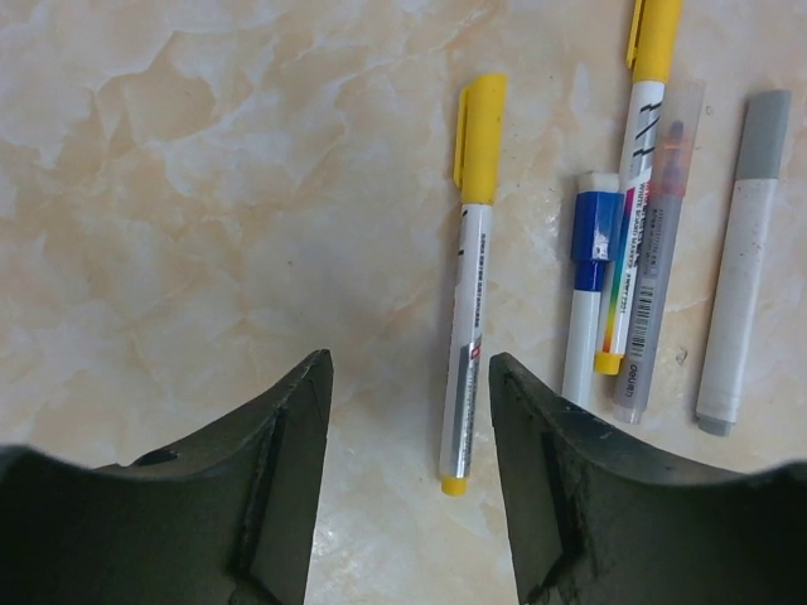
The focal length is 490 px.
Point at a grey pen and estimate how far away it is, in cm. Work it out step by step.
Location: (685, 100)
Endpoints: (625, 422), (686, 83)
Apparent span = sqrt((686 - 625)^2 + (422 - 83)^2) = 344 px
Real span ≈ 11.8 cm
Depth = focal length * real span / apparent span = 490 * 11.8 / 344 = 16.8 cm
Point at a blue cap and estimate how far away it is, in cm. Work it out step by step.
Location: (598, 207)
Endpoints: (589, 289), (602, 174)
Apparent span = sqrt((602 - 589)^2 + (289 - 174)^2) = 116 px
Real span ≈ 3.8 cm
Depth = focal length * real span / apparent span = 490 * 3.8 / 116 = 16.1 cm
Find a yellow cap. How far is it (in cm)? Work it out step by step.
Location: (474, 154)
Endpoints: (471, 204), (484, 74)
Apparent span = sqrt((484 - 471)^2 + (204 - 74)^2) = 131 px
Real span ≈ 4.1 cm
Depth = focal length * real span / apparent span = 490 * 4.1 / 131 = 15.3 cm
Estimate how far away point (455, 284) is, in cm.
17.2
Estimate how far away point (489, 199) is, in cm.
16.1
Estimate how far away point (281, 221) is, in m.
0.17
